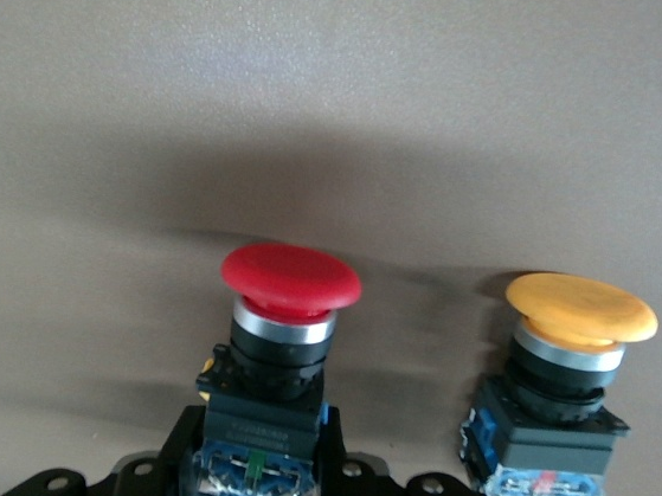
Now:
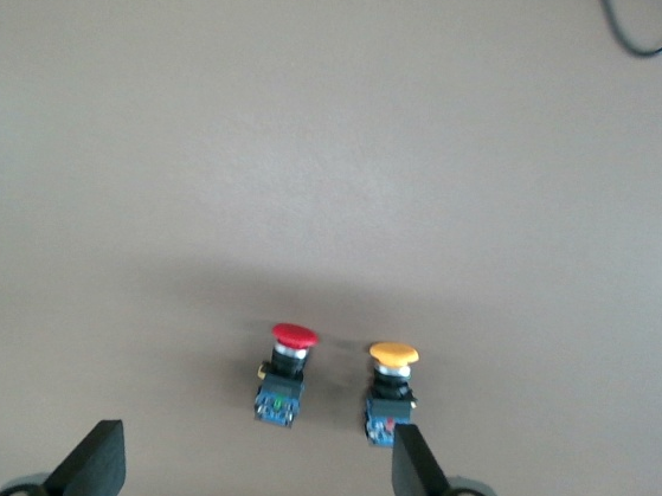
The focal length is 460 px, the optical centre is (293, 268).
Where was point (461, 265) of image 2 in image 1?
out of view
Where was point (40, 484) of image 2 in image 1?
on the gripper
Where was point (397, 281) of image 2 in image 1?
[594, 108]
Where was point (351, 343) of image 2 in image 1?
[443, 273]
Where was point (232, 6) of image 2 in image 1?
out of view
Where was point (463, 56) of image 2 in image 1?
out of view
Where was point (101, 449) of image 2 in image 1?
on the gripper
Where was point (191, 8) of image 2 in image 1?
out of view
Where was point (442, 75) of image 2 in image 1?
out of view
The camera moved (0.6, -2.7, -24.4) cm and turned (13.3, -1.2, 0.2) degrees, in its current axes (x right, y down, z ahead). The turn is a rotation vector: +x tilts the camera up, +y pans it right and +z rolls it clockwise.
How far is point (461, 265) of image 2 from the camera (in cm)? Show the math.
Match in image 1: out of view, so can't triangulate
Estimated depth ≈ 38.3 cm
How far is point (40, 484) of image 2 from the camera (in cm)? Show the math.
Match in image 1: it moves with the camera, so can't triangulate
Estimated depth ≈ 11.2 cm
